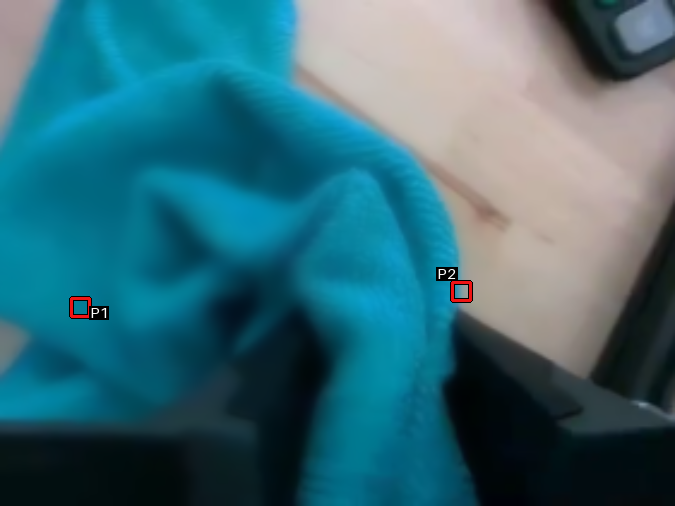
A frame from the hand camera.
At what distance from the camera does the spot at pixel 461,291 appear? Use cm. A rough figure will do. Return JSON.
{"estimate_cm": 17}
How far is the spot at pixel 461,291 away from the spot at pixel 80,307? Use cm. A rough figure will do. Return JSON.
{"estimate_cm": 12}
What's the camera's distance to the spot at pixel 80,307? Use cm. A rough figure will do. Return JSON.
{"estimate_cm": 12}
